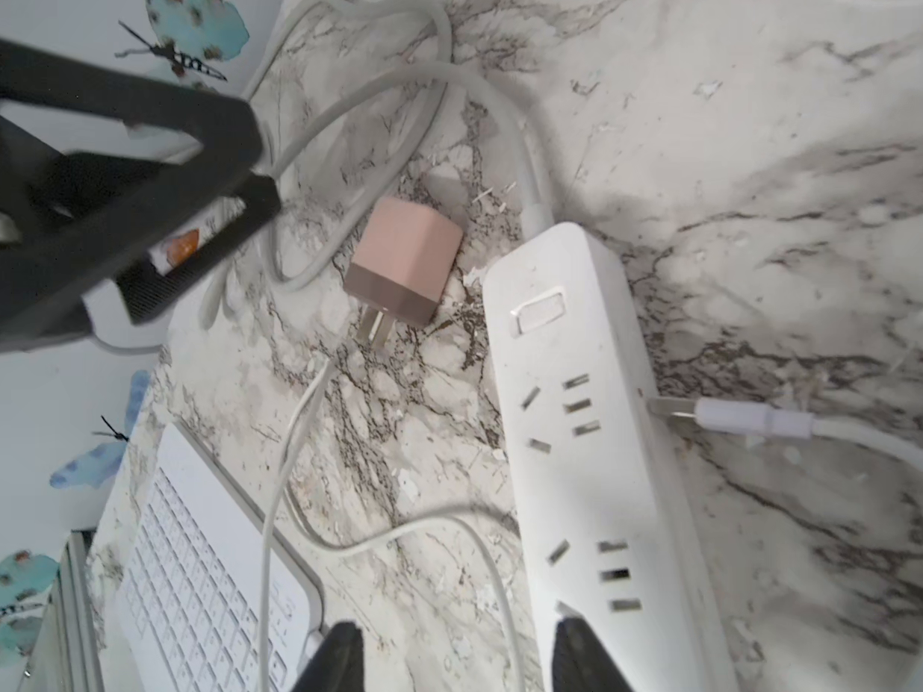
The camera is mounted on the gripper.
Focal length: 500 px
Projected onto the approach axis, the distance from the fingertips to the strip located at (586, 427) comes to 2 in.
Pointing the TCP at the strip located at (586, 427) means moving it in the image up.
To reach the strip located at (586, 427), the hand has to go right.
